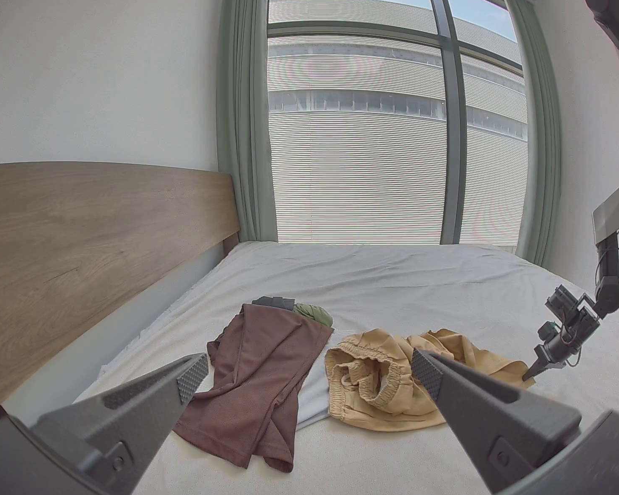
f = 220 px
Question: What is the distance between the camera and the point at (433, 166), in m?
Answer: 1.50 m

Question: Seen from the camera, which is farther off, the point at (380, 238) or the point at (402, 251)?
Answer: the point at (380, 238)

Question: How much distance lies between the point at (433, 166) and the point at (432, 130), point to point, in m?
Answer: 0.28 m

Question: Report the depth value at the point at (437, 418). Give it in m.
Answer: 0.30 m

